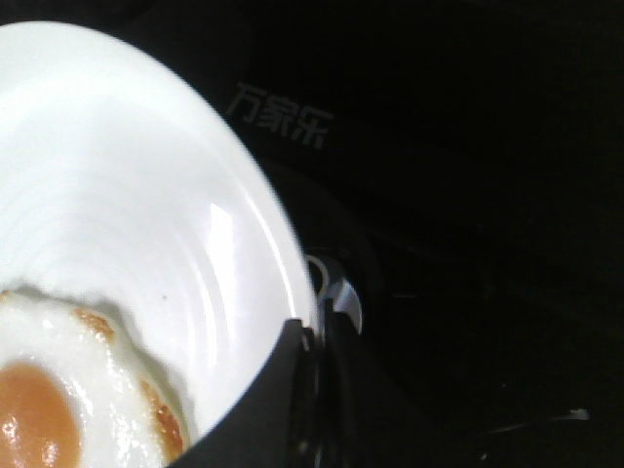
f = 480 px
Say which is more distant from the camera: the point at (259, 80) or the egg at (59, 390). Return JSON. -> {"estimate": "point at (259, 80)"}
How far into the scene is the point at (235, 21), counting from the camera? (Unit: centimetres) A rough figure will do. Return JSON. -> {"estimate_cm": 20}
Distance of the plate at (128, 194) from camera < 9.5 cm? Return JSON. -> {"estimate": false}
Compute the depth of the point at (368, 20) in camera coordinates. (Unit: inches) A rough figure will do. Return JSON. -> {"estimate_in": 7}
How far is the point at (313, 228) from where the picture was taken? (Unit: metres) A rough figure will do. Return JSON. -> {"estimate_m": 0.18}
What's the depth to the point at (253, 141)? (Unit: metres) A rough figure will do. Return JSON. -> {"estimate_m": 0.19}
